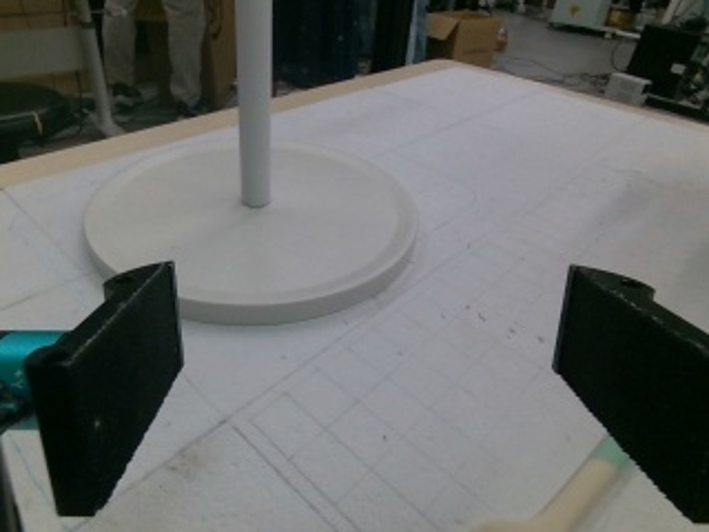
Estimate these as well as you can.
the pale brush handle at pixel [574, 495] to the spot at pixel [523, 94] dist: 0.537 metres
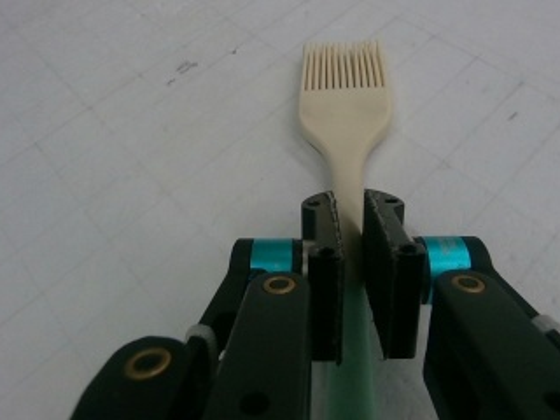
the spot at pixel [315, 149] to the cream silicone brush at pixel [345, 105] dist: 0.017 metres
